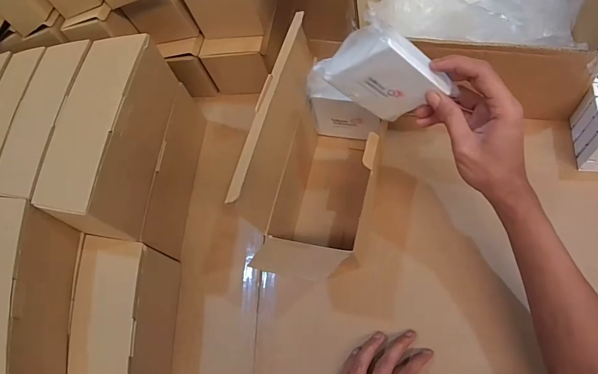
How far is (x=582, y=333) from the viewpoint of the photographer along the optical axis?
10.48 inches

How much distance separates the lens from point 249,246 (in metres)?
0.49

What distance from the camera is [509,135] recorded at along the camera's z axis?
0.30 meters

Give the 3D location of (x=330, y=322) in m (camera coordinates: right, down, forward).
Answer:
(0.031, 0.155, 0.434)

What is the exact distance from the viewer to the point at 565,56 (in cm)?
34.4

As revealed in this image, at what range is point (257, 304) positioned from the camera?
1.505ft

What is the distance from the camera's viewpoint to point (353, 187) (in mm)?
484

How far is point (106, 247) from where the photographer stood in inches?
16.26

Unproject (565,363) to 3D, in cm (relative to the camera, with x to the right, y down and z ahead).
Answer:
(23.1, 17.3, 27.4)

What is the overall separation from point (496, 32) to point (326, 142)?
258 millimetres

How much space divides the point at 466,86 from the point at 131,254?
390 mm

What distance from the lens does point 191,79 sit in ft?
1.69

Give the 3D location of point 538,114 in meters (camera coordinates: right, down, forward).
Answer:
(0.297, -0.084, 0.421)

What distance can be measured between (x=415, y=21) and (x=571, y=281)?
1.118 feet

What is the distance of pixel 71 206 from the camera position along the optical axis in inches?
12.88
